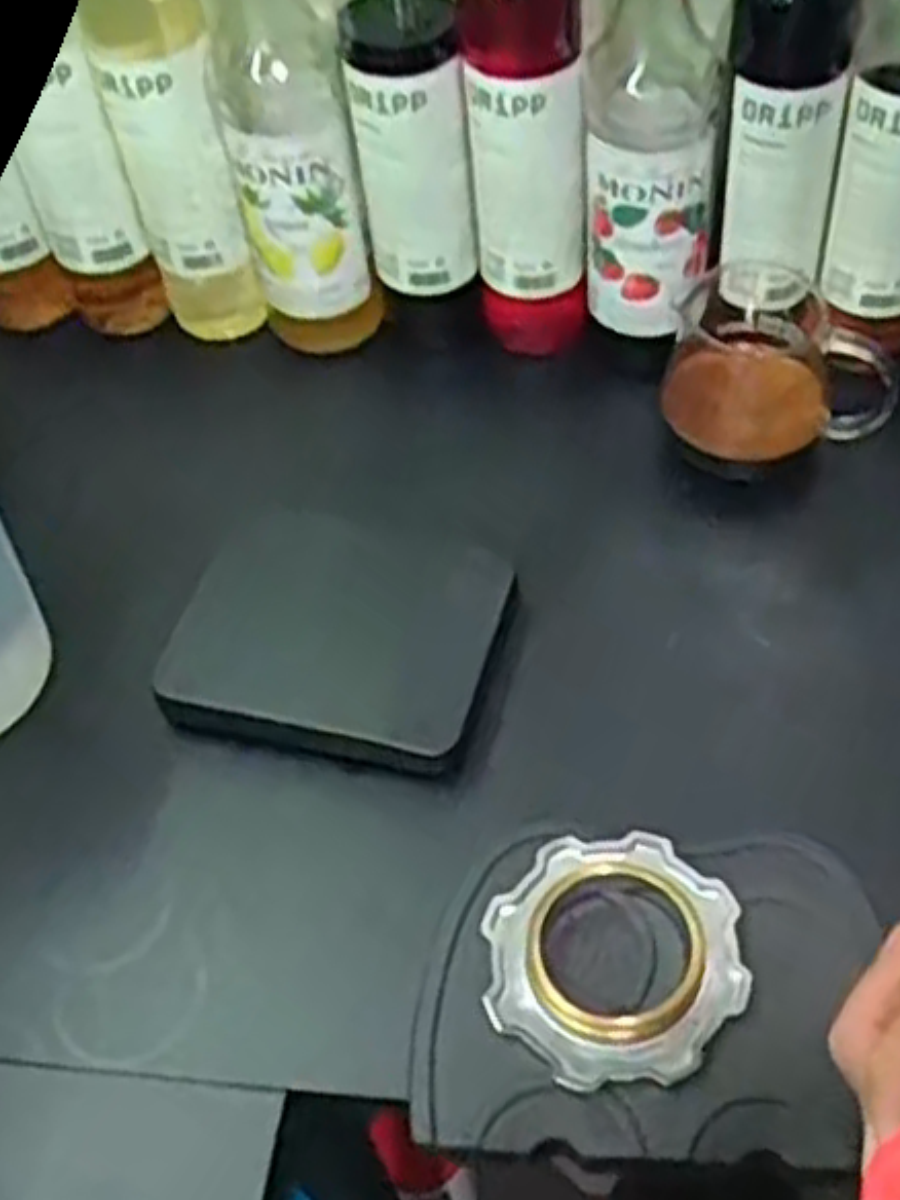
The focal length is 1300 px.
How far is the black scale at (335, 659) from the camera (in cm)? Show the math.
Edge pixels: (185, 606), (490, 666)
Physical size ≈ 15.8 cm
Apparent size = √((490 - 185)² + (666 - 606)²) = 311 px
Depth = focal length × physical size / apparent size = 1300 × 15.8 / 311 = 66.0 cm
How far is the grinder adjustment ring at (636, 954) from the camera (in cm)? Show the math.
Edge pixels: (482, 994), (751, 993)
Physical size ≈ 11.7 cm
Apparent size = √((751 - 482)² + (994 - 993)²) = 269 px
Depth = focal length × physical size / apparent size = 1300 × 11.7 / 269 = 56.5 cm
